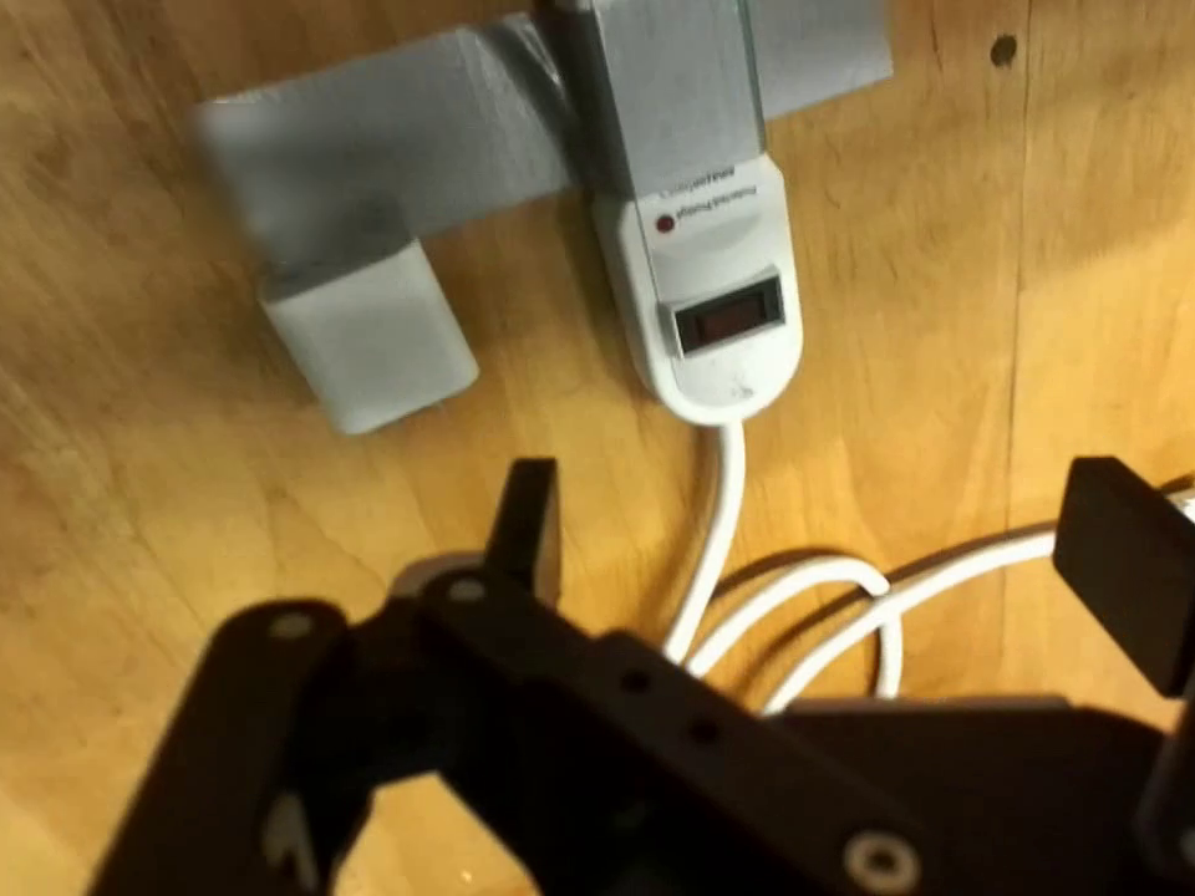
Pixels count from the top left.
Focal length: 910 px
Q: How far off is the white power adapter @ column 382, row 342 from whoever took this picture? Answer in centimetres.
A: It's 23.3 cm away.
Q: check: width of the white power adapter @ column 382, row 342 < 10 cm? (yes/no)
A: Yes.
